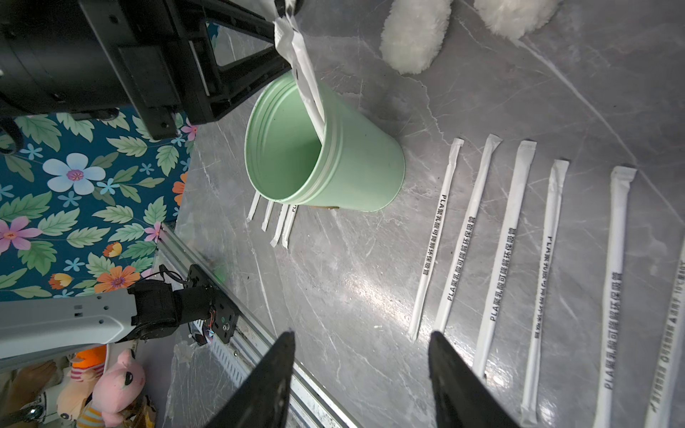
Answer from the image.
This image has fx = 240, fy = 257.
- what's the side-to-side gap from the fingers to the straws near (463, 246)
- Relative to the jaws, the side-to-side position of the straws near (463, 246) is 119 mm to the right.
- Measured only along the gripper's pointing direction, how far away from the fingertips is the straws near (463, 246)?
- In the pointing direction, the distance still to close between the jaws and the straws near (463, 246) is 156 mm.
